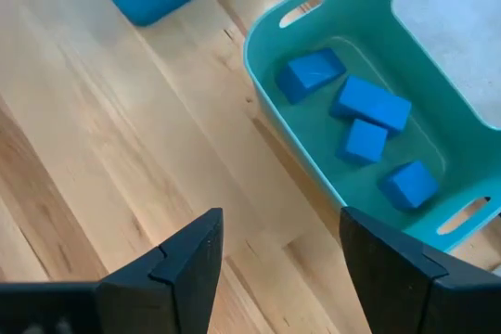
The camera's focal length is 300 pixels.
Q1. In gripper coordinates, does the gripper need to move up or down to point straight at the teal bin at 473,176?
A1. Go down.

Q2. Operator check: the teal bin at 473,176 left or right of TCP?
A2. I'd say right.

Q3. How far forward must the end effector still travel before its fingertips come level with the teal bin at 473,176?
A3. Something like 13.6 centimetres.

